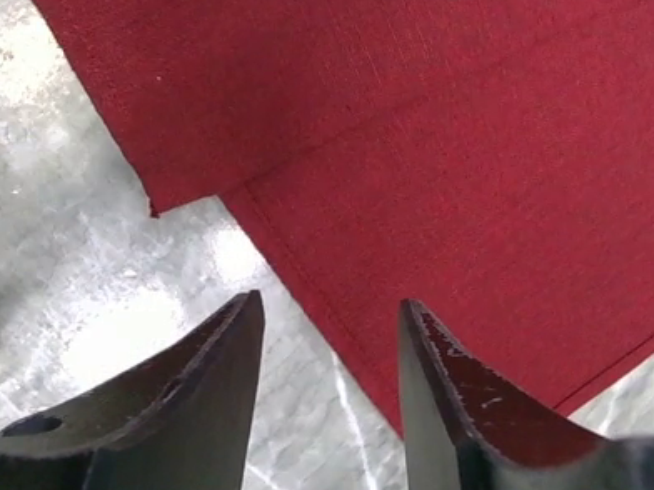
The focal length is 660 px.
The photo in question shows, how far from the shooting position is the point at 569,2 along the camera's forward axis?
9.32 inches

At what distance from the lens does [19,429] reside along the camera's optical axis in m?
0.077

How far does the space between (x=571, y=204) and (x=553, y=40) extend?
2.60 inches

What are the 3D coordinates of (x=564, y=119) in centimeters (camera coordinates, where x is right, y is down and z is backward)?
(9.3, -4.9, -25.1)

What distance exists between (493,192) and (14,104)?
0.555 feet

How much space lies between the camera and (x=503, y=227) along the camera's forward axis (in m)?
0.258

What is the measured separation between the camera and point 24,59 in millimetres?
198

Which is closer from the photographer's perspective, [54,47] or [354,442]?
[54,47]

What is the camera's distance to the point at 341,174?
0.767 ft

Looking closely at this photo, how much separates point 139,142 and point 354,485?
0.542 feet

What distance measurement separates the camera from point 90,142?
0.210 metres

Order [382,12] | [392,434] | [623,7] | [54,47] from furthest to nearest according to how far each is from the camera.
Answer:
[392,434] > [623,7] > [382,12] > [54,47]

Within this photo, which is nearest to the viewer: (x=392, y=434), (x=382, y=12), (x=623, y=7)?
(x=382, y=12)

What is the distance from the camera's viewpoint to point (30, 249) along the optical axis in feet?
0.704

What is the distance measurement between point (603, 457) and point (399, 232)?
21.3 centimetres

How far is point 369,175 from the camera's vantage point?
0.776ft

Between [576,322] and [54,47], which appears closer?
[54,47]

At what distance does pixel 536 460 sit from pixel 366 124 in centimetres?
17.8

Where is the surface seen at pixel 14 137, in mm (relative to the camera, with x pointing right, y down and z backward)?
(-96, -33, -204)

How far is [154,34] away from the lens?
0.205 m

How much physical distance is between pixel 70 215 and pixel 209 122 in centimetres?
5.4

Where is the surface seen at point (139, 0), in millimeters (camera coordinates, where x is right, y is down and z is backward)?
(-58, -75, -201)

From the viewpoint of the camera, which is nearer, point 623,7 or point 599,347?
point 623,7
